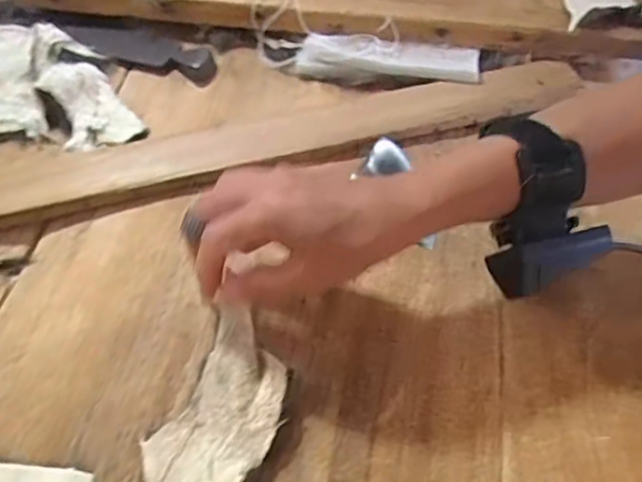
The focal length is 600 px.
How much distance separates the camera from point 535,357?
14.44 inches

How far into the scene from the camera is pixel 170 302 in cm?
38.4

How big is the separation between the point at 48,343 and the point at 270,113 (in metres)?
0.228

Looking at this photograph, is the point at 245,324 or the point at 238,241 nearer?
the point at 238,241

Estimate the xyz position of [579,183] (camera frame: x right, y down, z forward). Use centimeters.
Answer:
(13.8, -3.1, 32.0)

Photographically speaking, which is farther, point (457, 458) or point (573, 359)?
point (573, 359)

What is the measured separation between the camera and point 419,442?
1.090 ft

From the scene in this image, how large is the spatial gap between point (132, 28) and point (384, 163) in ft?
0.862

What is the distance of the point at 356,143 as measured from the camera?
44.8cm

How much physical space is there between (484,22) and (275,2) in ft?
0.571

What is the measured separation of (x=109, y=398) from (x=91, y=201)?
14.3cm

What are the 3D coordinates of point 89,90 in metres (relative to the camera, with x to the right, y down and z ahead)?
(-0.184, -0.120, 0.479)

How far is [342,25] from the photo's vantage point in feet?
1.659

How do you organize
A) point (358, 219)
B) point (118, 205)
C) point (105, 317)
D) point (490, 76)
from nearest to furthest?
point (358, 219)
point (105, 317)
point (118, 205)
point (490, 76)

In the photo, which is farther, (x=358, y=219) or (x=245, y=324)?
(x=245, y=324)

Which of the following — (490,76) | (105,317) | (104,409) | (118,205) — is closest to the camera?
(104,409)

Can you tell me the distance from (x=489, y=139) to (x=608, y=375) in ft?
0.525

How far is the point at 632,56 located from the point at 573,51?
4.8 centimetres

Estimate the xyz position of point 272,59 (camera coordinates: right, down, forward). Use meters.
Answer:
(-0.042, -0.157, 0.519)

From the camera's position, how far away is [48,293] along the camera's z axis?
1.266ft

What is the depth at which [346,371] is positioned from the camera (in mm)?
356

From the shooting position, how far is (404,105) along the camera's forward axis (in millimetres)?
474

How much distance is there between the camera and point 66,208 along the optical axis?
0.419 m
